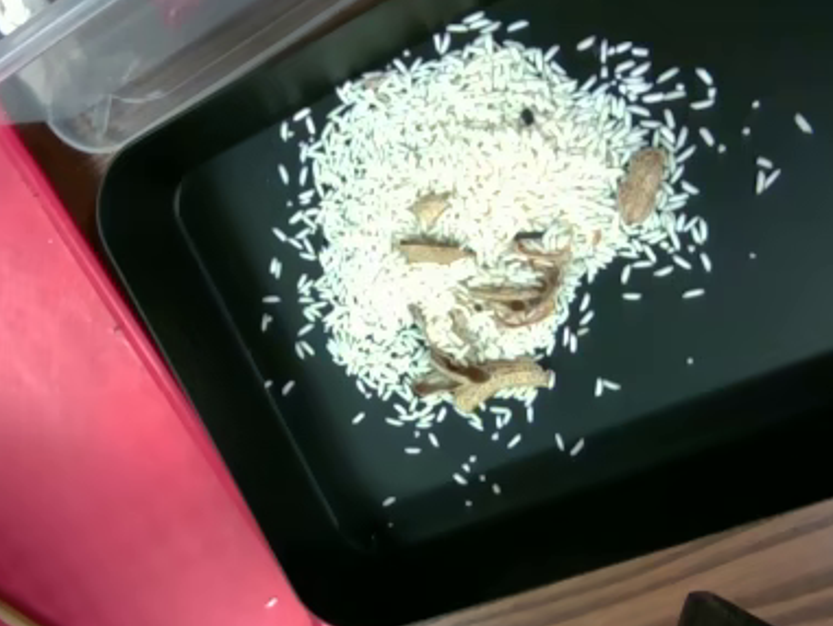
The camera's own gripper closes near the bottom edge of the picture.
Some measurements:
Looking down the gripper's axis, how far ahead of the tips is the black tray at [748, 432]? Answer in a sentence.
=> In the pointing direction, the distance still to close between the jaws and the black tray at [748, 432] is 0.142 m.
can u tell if the black tray at [748, 432] is left or right of gripper
Answer in a sentence.
=> The side of the gripper that the black tray at [748, 432] is on is the right.
